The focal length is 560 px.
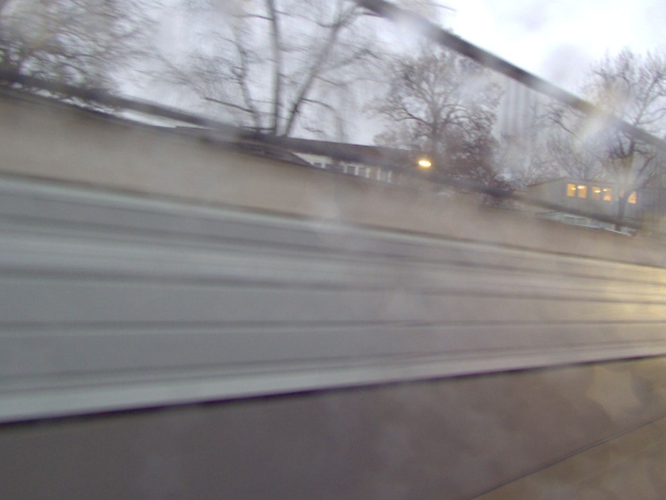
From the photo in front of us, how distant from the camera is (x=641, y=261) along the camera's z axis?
23.5 metres

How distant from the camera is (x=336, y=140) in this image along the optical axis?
29.0m

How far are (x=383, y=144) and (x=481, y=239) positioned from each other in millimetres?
33293

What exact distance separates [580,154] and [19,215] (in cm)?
4347

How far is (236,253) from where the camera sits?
2419 millimetres

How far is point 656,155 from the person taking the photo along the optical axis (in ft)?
122

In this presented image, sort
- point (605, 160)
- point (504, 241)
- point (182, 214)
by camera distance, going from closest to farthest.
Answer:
point (182, 214) < point (504, 241) < point (605, 160)

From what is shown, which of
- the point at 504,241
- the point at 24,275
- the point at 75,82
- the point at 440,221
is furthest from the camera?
the point at 504,241

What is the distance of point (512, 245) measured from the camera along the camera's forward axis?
21586mm

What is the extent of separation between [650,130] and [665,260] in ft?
40.3

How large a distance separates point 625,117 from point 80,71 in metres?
41.6

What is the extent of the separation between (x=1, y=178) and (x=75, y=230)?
277mm

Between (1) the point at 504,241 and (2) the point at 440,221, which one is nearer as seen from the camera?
(2) the point at 440,221

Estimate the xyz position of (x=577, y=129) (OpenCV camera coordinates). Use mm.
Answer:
(17073, -8042, 38907)

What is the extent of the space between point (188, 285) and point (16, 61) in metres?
0.96

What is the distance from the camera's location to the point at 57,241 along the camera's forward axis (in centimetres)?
199

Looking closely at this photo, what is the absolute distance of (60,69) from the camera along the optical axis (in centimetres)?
207

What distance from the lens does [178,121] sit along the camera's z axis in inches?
446

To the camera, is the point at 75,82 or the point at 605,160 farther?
the point at 605,160

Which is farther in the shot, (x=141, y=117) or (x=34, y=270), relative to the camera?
(x=141, y=117)

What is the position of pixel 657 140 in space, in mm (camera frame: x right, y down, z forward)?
(21119, -6852, 36082)

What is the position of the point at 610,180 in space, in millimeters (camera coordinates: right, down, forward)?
(23449, -5671, 46866)

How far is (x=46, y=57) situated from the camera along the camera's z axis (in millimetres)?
2098
